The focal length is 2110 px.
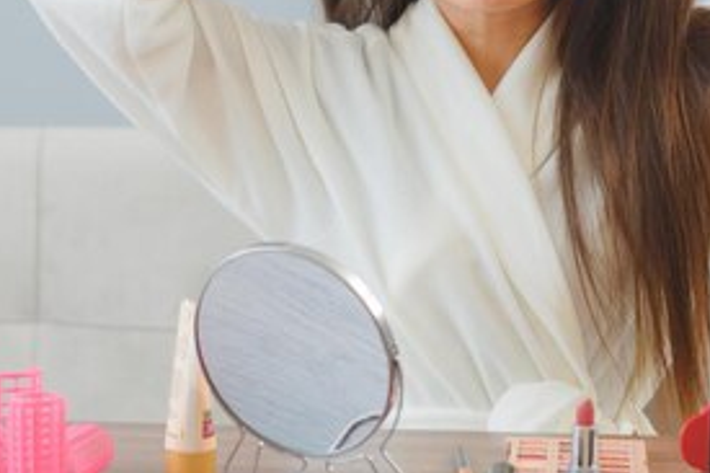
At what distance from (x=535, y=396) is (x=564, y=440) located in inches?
11.6

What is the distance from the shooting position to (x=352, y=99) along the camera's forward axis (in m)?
1.93

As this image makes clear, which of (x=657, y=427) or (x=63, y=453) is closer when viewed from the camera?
(x=63, y=453)

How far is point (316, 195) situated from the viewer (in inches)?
76.2

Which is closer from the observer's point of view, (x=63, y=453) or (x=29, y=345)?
(x=63, y=453)

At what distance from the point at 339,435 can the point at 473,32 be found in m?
0.70

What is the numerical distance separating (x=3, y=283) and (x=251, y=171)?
932 millimetres

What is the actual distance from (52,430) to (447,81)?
2.25 ft

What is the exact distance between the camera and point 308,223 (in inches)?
76.3

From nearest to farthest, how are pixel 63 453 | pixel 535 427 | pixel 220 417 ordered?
pixel 63 453, pixel 535 427, pixel 220 417

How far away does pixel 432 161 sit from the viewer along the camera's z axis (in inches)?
74.1

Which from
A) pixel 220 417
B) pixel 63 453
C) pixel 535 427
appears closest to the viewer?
pixel 63 453

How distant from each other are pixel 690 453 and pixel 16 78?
3.05m

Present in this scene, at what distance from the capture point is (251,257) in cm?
129

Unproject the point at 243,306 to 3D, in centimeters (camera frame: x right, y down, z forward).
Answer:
(-7, 4, 131)

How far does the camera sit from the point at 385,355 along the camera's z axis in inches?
49.4

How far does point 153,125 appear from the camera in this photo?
1969 mm

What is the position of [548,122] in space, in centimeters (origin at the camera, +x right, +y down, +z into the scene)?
(17, -10, 189)

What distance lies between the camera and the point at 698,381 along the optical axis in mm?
1896

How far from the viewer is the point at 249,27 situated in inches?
77.3

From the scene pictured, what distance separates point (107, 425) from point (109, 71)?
0.45 meters

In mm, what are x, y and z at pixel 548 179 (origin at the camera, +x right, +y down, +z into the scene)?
(172, -51, 1881)
